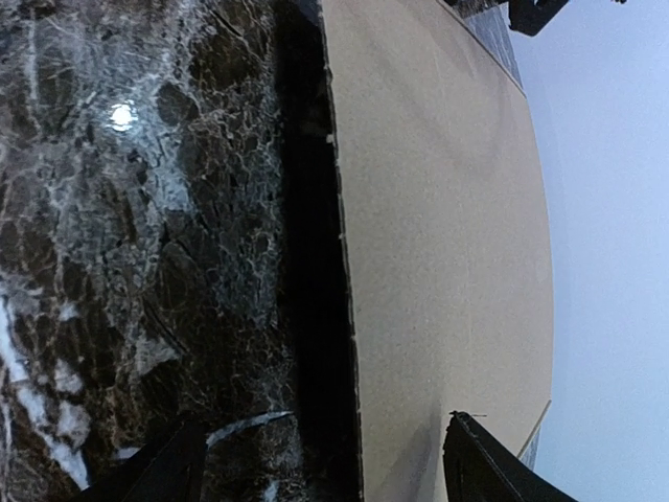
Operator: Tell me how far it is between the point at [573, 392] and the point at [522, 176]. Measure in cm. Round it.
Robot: 50
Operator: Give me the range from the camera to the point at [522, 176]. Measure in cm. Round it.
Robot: 19
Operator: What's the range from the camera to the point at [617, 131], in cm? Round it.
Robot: 44
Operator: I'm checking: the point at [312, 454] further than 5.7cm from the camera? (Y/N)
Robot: Y.
